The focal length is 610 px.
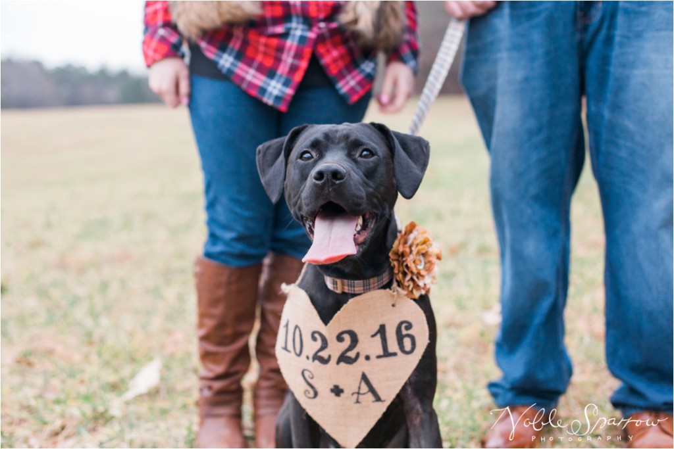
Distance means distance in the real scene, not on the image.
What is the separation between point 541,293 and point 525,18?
3.53 feet

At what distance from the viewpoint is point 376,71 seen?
103 inches

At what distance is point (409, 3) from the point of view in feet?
8.93

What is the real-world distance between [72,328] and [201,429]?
1.63 m

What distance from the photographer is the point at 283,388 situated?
283 centimetres

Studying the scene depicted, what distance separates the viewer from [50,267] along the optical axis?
207 inches

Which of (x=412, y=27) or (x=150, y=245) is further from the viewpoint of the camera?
(x=150, y=245)

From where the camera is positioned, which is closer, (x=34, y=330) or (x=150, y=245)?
(x=34, y=330)

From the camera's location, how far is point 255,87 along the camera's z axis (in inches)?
94.6

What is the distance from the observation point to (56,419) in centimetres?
279

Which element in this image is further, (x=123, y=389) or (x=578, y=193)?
(x=578, y=193)

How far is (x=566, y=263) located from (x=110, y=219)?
605cm

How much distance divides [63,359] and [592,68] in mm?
3070

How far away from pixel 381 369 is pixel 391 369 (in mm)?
34

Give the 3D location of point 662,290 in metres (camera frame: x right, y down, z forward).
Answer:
(1.19, 0.24, 2.24)

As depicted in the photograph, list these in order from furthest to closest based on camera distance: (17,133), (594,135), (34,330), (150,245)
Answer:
(17,133)
(150,245)
(34,330)
(594,135)

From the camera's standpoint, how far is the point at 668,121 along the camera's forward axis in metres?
2.17

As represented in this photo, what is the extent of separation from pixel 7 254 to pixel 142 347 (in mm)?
2831

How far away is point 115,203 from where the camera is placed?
8.64 meters

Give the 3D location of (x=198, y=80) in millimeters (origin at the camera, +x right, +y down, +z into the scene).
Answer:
(-562, -585, 2490)

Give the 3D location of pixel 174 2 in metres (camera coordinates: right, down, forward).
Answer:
(-0.66, -0.90, 2.49)

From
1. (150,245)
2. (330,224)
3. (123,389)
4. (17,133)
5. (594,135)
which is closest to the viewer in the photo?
(330,224)

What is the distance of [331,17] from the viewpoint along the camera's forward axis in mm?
2490
